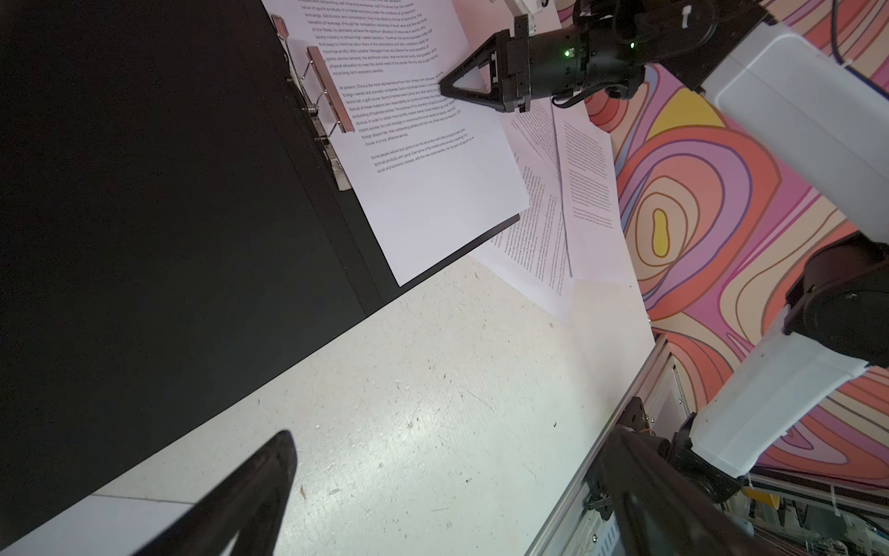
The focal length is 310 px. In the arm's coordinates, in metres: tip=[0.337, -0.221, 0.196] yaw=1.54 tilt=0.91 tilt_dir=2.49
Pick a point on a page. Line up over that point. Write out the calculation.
Page: pixel (424, 155)
Going straight down, the gripper lands at: (298, 392)
Gap right in the picture ≈ 0.106 m
Gap up in the picture ≈ 0.227 m
Picture right, in the arm's axes = (cos(yaw), sin(yaw)) = (cos(1.54), sin(1.54)) = (0.031, 1.000)
Picture up, in the arm's axes = (-sin(yaw), cos(yaw)) = (-1.000, 0.031)
Move = gap right × picture right + gap up × picture up = 0.106 × (0.031, 1.000) + 0.227 × (-1.000, 0.031) = (-0.224, 0.113) m
Goal = tip + move = (0.337, -0.221) + (-0.224, 0.113) = (0.113, -0.108) m
Length of the move = √((-0.224)² + 0.113²) = 0.251 m
Already lined up (within 0.02 m)? 0.251 ≥ 0.02, so no
